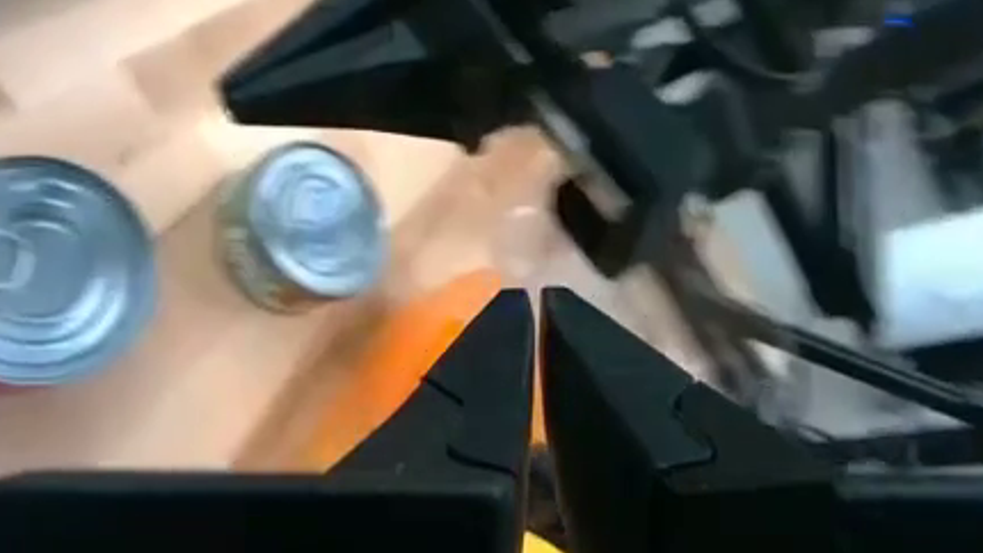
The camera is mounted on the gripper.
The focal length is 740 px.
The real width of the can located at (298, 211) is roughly 85 mm.
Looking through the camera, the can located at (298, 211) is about 357 mm away.
